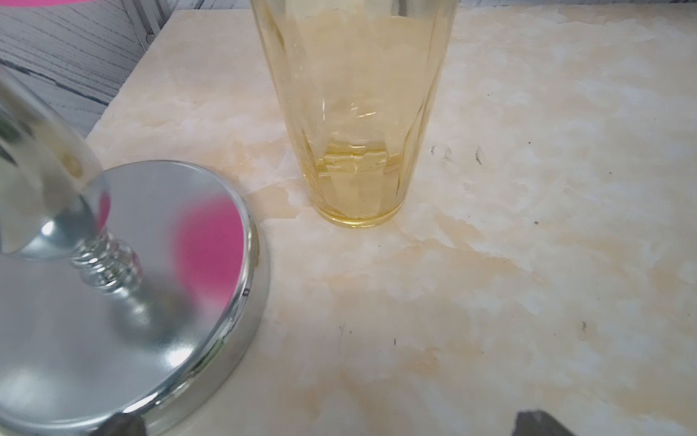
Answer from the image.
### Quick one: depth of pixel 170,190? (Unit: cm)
20.4

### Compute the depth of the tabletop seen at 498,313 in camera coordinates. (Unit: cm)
19.0

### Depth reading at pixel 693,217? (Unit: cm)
21.9

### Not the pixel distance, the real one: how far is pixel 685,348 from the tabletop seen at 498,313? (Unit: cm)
7.5

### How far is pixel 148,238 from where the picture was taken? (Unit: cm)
18.4

